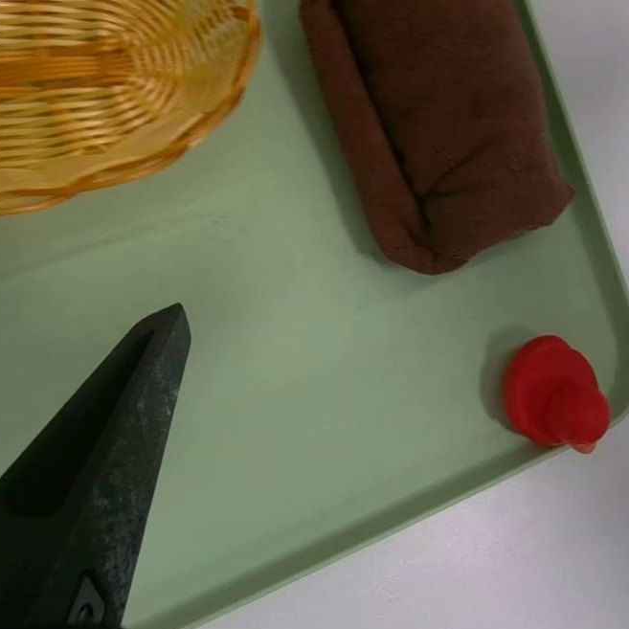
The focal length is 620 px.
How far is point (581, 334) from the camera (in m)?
0.30
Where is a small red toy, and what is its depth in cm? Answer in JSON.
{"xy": [557, 410], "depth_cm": 26.5}
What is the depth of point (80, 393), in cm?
9.4
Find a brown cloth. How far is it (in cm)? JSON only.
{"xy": [426, 68], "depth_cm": 22.6}
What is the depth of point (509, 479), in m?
0.29
